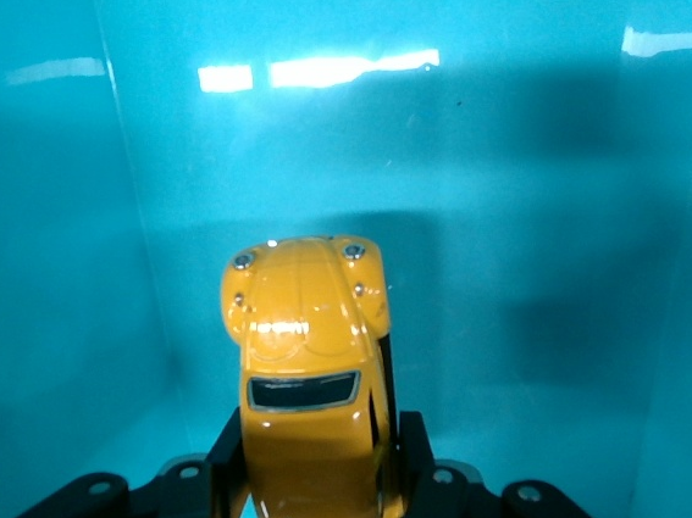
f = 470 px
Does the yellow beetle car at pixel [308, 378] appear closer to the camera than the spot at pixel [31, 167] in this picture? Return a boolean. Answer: true
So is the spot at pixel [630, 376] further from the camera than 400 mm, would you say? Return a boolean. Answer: false
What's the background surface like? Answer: It's a smooth, shiny blue surface, with what look like the sides of a bin around it.
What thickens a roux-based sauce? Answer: Flour cooked in fat
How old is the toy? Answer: I can't tell its age from the photo.
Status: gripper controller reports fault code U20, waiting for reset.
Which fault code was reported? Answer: U20
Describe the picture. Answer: A yellow toy car is held between black gripper fingers above a glossy blue surface with bright reflections.
